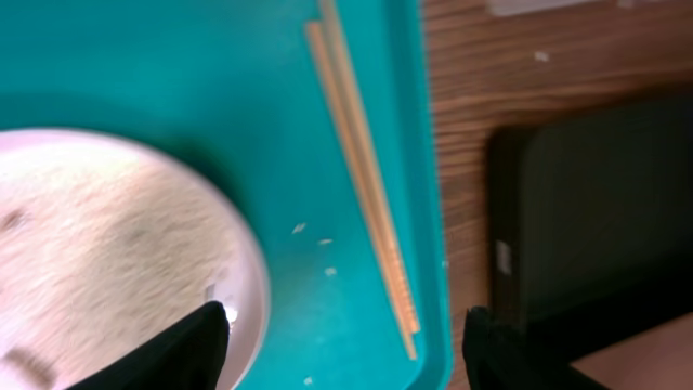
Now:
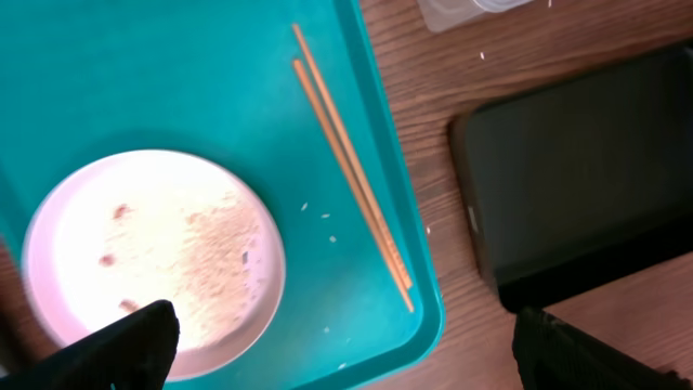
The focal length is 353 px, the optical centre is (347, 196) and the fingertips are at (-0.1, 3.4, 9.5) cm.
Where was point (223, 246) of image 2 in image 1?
[179, 277]
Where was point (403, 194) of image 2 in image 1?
[427, 222]
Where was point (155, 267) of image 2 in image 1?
[70, 304]
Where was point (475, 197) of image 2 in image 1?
[517, 235]
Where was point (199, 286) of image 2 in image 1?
[139, 331]
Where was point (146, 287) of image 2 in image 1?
[55, 331]
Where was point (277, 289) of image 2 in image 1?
[256, 332]
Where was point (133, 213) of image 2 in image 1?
[36, 224]
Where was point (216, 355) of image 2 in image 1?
out of view
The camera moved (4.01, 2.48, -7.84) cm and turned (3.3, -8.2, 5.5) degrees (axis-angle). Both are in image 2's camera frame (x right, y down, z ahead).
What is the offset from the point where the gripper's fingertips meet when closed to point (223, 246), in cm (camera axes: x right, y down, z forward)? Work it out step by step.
Same point in image 1: (179, 277)
Lens distortion: small
Corrected for the turn = (179, 277) rotated by (-3.3, 8.2, -5.5) degrees = (244, 307)
Parallax in y = 307 - 246 = 61 px
Pixels from centre = 307 - 196 = 111 px
Depth = (focal length * move down - pixels from centre * move ahead) / parallax = (353 * 2.48 - 111 * (-7.84)) / 61 = (875.44 - (-870.24)) / 61 = 1745.68 / 61 = 28.6 cm
Right of the camera = (x - centre x) * depth / focal length = (223 - 347) * 28.6 / 353 = -10.0 cm
Down from the camera = (y - centre y) * depth / focal length = (246 - 196) * 28.6 / 353 = 4.1 cm
Offset = (right, down, depth) - fingertips = (-10.0, 4.1, 28.6) - (-0.1, 3.4, 9.5) = (-9.9, 0.7, 19.1) cm
Between the fingers? no
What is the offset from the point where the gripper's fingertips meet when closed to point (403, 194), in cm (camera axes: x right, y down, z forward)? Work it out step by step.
Same point in image 1: (427, 222)
Lens distortion: small
Corrected for the turn = (427, 222) rotated by (-3.3, 8.2, -5.5) degrees = (486, 233)
Parallax in x = 486 - 403 = 83 px
Pixels from centre = 486 - 347 = 139 px
Depth = (focal length * move right - pixels from centre * move ahead) / parallax = (353 * 4.01 - 139 * (-7.84)) / 83 = (1415.53 - (-1089.76)) / 83 = 2505.29 / 83 = 30.2 cm
Right of the camera = (x - centre x) * depth / focal length = (403 - 347) * 30.2 / 353 = 4.8 cm
Down from the camera = (y - centre y) * depth / focal length = (194 - 196) * 30.2 / 353 = -0.2 cm
Offset = (right, down, depth) - fingertips = (4.8, -0.2, 30.2) - (-0.1, 3.4, 9.5) = (4.9, -3.6, 20.7) cm
Between the fingers? no
